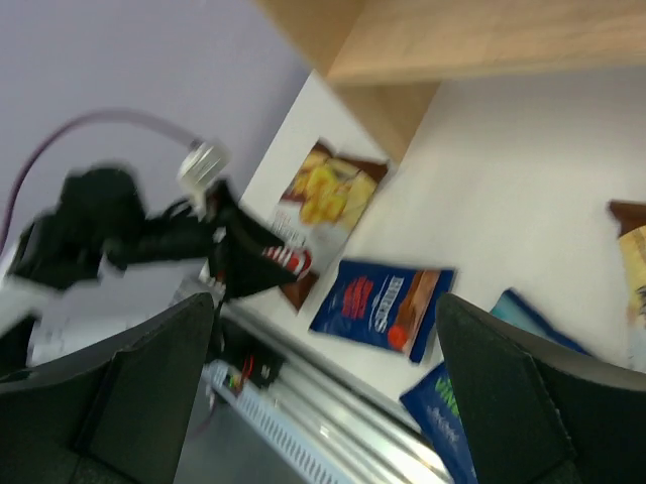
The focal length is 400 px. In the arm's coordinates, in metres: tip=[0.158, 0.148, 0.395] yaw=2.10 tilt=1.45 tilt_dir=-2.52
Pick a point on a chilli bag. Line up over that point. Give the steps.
Chilli bag: at (384, 303)
Spot straight below the gripper: (543, 416)
Gap right in the picture ≈ -0.155 m
Gap up in the picture ≈ 0.157 m
Picture right, in the arm's axes = (cos(yaw), sin(yaw)) = (cos(2.10), sin(2.10)) = (-0.505, 0.863)
Picture up, in the arm's axes = (-sin(yaw), cos(yaw)) = (-0.863, -0.505)
Move = gap right · picture right + gap up · picture up = -0.155 · (-0.505, 0.863) + 0.157 · (-0.863, -0.505) = (-0.057, -0.213) m
New position = tip + move = (0.158, 0.148) + (-0.057, -0.213) = (0.101, -0.065) m
Length of the move = √((-0.057)² + (-0.213)²) = 0.220 m
Already lined up (within 0.02 m)? 0.220 ≥ 0.02, so no
